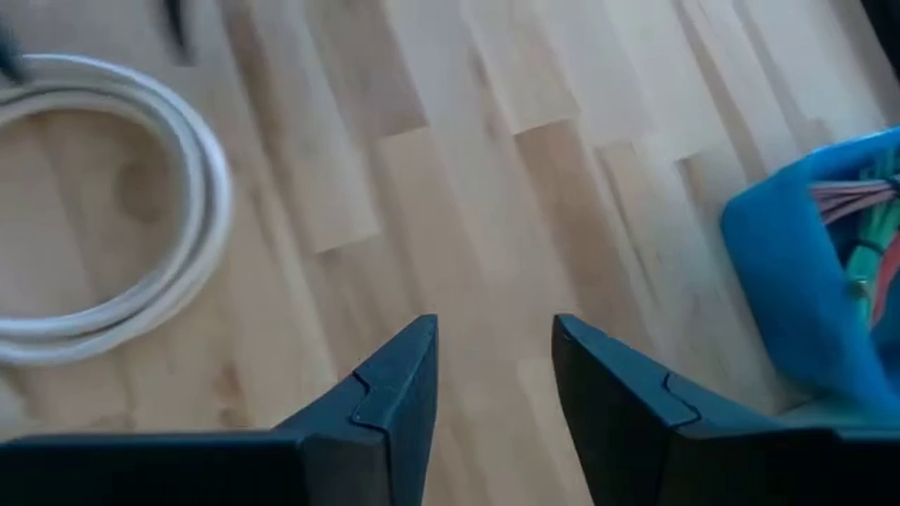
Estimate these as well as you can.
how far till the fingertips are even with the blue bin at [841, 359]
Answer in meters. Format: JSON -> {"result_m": 0.088}
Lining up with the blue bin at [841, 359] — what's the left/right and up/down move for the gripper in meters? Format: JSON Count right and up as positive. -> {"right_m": 0.171, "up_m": -0.066}
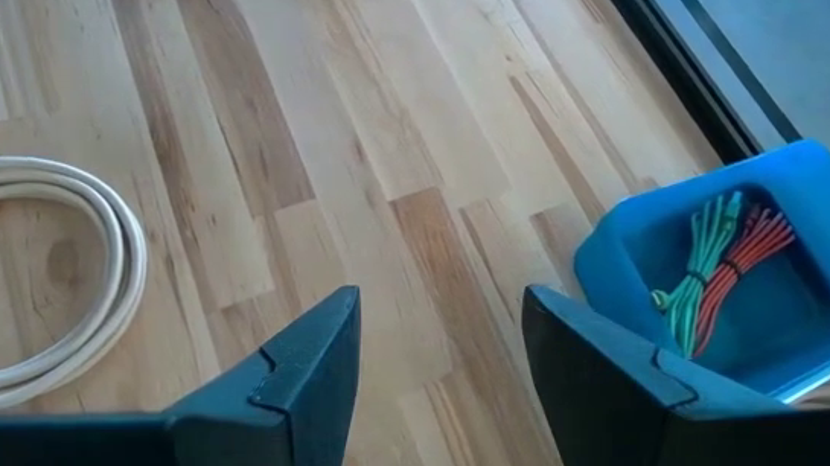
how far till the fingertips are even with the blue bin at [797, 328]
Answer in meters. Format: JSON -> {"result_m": 0.203}
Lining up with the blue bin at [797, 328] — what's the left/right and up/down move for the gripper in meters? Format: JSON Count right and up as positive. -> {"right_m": 0.269, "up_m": -0.137}
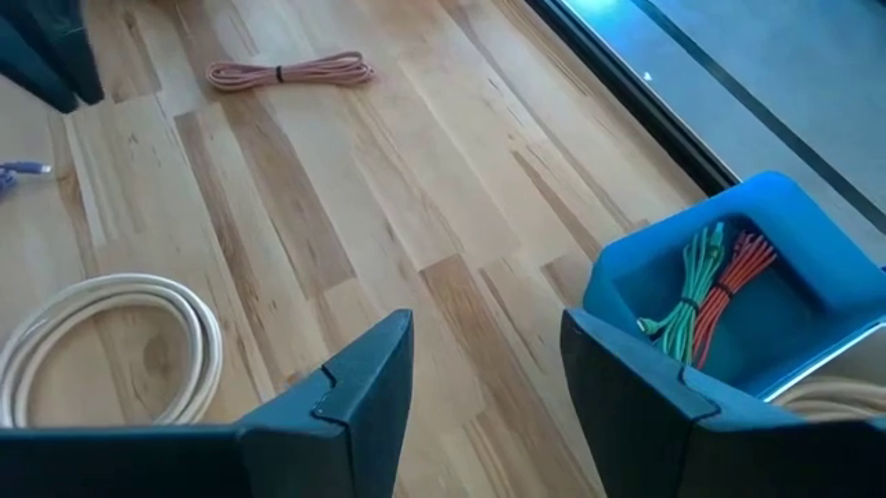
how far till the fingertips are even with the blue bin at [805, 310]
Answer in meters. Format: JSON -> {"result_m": 0.229}
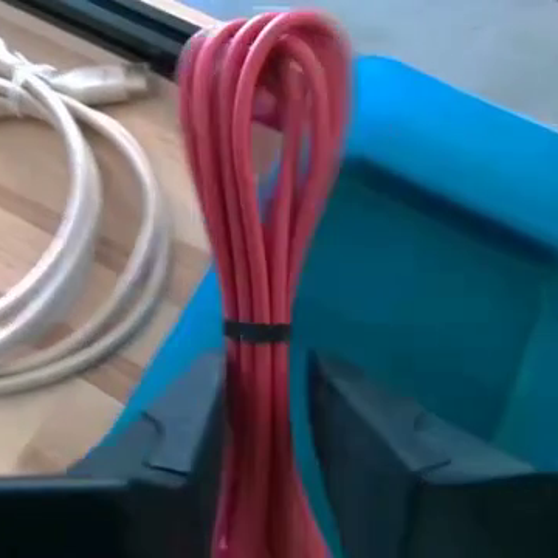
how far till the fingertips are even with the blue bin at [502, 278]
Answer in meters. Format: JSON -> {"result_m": 0.101}
